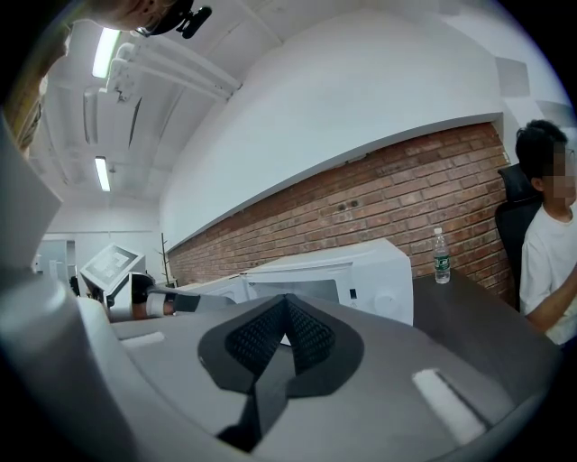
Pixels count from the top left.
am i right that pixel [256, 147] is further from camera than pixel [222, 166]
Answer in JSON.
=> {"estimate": false}
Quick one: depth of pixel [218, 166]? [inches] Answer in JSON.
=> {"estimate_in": 44.3}
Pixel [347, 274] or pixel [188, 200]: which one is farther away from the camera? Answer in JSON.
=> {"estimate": "pixel [188, 200]"}
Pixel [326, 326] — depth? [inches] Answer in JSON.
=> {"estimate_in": 2.5}
